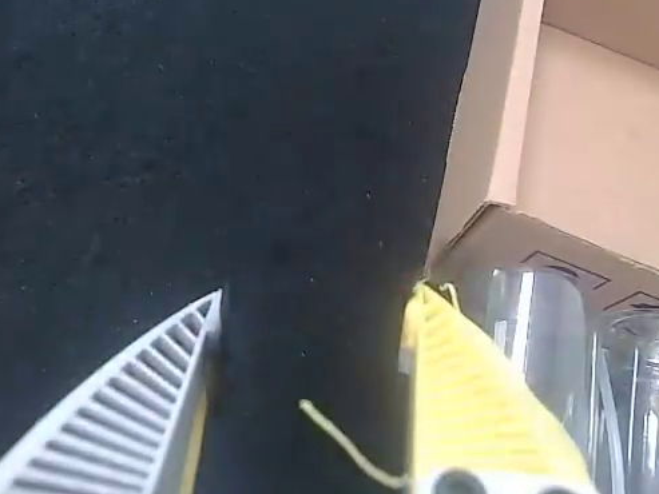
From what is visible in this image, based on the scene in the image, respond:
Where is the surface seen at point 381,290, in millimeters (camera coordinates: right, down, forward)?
(17, 14, 205)

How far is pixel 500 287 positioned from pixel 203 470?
0.325ft

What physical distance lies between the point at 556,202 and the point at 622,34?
0.10 metres

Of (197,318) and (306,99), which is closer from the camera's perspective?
(197,318)

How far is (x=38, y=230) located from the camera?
18.6 cm

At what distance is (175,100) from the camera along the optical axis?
221 millimetres

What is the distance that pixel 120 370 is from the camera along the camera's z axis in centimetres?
10.1

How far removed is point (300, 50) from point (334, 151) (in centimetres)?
5.2

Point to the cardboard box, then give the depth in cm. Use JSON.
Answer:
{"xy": [481, 108], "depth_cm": 21.1}

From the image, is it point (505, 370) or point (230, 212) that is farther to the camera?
point (230, 212)

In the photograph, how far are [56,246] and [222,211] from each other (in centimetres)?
5.3

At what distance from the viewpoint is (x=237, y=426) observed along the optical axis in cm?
17.4

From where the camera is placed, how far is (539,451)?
0.291 feet

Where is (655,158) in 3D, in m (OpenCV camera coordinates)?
(0.137, -0.038, 0.262)

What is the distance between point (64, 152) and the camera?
0.658ft

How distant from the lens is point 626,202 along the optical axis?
247 mm

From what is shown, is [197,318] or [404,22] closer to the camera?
[197,318]

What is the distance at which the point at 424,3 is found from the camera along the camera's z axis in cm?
27.8
